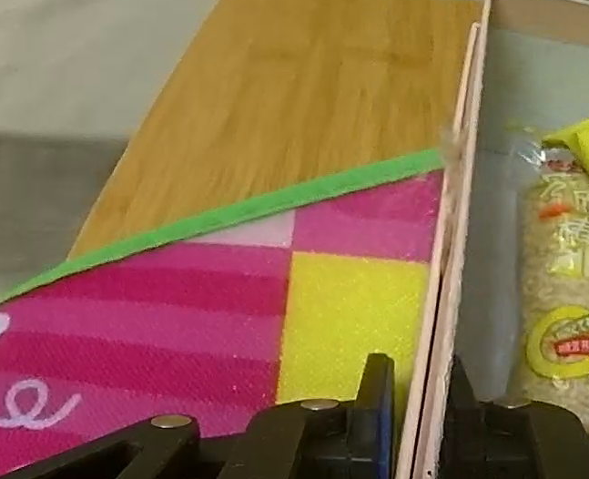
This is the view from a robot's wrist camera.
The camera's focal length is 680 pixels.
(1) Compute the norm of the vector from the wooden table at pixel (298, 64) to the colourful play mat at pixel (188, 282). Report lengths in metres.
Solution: 0.149 m
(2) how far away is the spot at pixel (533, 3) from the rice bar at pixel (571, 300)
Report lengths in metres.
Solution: 0.099 m
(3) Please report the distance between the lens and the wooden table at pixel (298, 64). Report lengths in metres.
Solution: 0.309 m
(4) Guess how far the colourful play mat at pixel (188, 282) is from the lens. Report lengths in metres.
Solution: 0.197 m
